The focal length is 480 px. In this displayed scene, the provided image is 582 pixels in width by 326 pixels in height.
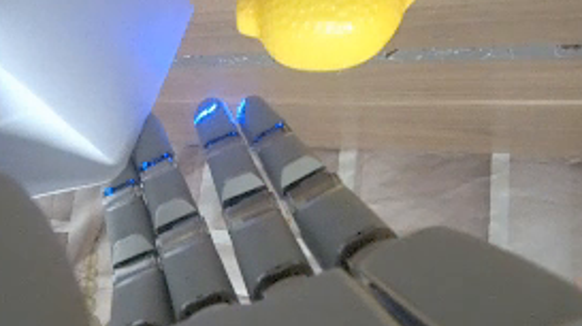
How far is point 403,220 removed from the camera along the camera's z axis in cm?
60.2

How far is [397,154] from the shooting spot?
62.4cm

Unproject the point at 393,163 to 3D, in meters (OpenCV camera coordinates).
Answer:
(0.117, 0.002, 0.622)

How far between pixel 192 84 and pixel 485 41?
234 millimetres

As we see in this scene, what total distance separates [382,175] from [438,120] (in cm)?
12.5

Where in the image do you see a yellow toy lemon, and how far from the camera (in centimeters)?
(325,3), 23.4 centimeters

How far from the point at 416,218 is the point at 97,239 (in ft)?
1.39

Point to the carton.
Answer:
(39, 37)

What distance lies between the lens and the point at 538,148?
58.4 cm

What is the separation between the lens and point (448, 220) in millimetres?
597

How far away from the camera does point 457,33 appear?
1.124 feet

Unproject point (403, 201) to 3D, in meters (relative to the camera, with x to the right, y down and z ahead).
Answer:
(0.127, 0.044, 0.608)

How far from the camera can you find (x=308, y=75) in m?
0.41

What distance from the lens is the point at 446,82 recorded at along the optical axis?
42.2cm

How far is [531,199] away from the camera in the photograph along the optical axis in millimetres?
596
